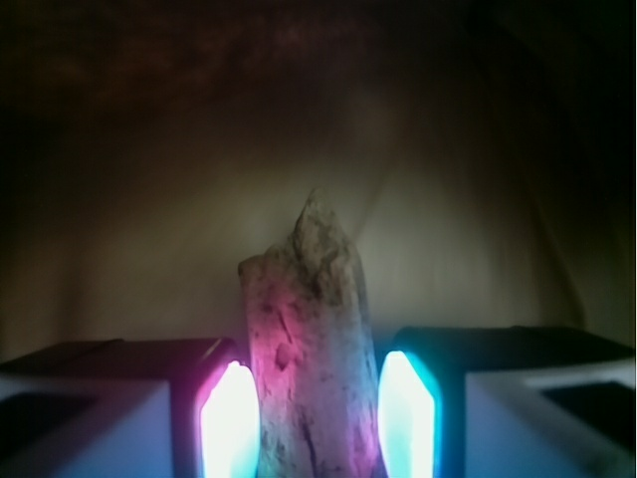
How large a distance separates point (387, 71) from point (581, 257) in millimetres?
90

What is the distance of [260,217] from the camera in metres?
0.100

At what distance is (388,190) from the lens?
0.101 m

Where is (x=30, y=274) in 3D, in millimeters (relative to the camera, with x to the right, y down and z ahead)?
(-86, 10, 97)

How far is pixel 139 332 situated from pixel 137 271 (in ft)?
0.060

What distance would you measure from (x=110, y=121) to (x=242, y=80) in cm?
4.4

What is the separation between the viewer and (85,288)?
3.85 inches

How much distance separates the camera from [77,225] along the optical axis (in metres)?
0.098

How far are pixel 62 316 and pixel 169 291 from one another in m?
0.035

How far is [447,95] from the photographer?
4.12 inches

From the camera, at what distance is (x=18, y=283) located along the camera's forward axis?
3.82 inches

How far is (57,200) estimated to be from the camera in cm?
9.9

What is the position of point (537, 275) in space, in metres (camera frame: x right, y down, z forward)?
(0.076, 0.010, 0.102)

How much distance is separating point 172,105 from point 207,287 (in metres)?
0.058

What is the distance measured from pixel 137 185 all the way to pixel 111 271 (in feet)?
0.090

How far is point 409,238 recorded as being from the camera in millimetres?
101

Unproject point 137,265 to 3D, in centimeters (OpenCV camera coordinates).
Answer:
(-5.0, 0.7, 9.8)

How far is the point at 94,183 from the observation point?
0.099 meters
